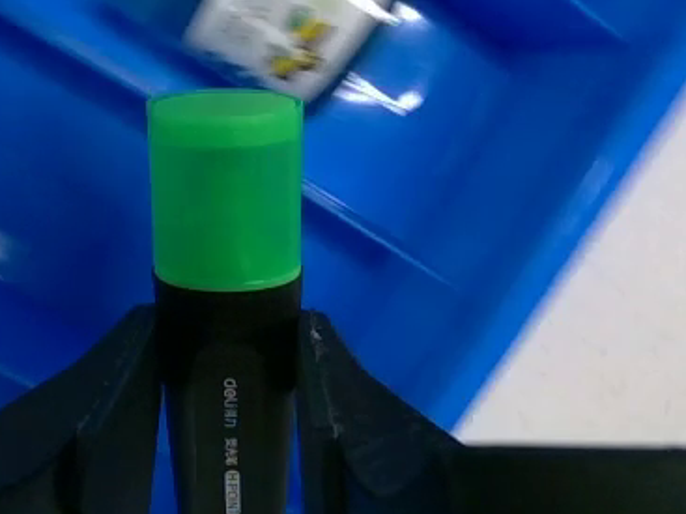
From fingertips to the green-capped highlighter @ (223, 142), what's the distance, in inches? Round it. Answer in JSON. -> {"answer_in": 2}
